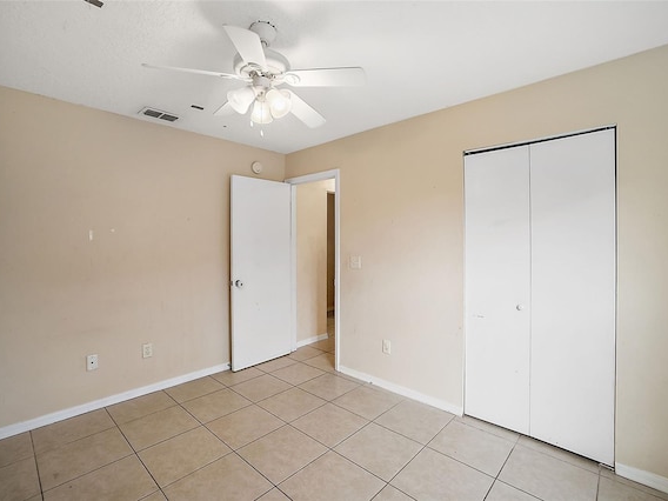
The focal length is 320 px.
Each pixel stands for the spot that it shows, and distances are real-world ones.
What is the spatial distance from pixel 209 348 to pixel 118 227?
1.42 m

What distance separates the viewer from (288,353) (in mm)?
3812

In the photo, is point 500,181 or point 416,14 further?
point 500,181

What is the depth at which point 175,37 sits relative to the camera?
1.68 m

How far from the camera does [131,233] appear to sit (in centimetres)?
278

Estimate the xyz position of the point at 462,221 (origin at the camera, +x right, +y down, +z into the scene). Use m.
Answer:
(0.98, -0.22, 2.40)

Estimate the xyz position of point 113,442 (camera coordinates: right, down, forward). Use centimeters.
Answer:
(-146, 127, 218)

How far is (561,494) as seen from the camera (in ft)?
5.44

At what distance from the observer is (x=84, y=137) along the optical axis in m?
2.55

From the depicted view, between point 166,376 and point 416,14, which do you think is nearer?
point 416,14

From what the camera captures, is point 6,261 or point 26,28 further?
point 6,261

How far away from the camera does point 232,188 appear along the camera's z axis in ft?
10.8

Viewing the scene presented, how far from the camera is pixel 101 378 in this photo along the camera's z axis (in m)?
2.64

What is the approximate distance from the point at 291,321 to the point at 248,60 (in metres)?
2.93

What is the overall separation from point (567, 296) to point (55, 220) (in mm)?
3584

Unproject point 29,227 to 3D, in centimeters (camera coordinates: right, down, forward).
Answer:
(-213, -16, 233)

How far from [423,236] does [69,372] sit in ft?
9.63

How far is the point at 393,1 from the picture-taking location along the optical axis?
1.42 meters

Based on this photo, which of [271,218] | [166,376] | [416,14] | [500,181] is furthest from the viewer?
[271,218]

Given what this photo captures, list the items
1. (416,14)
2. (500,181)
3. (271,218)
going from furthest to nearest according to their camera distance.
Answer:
(271,218) → (500,181) → (416,14)

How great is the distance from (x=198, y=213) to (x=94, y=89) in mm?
1227

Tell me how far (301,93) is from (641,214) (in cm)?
222

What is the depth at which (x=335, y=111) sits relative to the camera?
8.47 ft
